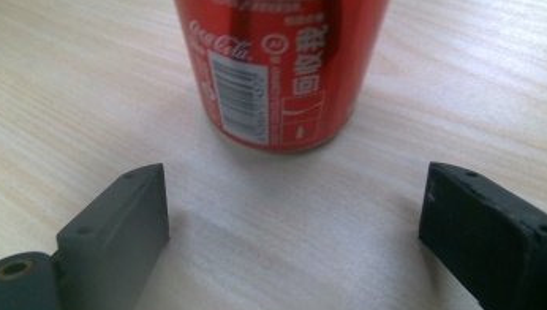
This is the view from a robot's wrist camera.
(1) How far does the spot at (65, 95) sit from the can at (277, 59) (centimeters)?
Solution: about 9.9 centimeters
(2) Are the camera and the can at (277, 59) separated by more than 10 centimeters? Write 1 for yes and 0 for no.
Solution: 0
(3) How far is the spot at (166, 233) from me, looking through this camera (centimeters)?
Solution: about 10.5 centimeters
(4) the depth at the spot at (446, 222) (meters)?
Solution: about 0.082 meters
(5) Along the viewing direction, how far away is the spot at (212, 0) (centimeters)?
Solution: about 7.4 centimeters
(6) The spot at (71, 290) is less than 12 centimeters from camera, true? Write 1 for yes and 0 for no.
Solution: 1
